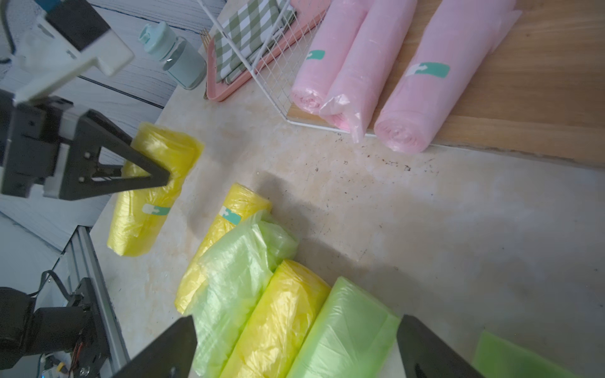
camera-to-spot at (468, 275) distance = 0.148 metres
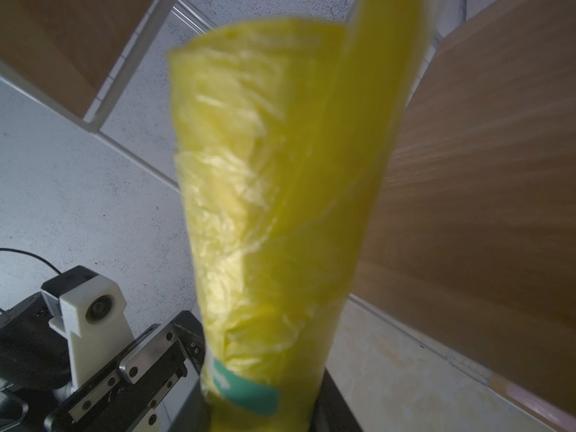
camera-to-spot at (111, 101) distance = 0.116 metres
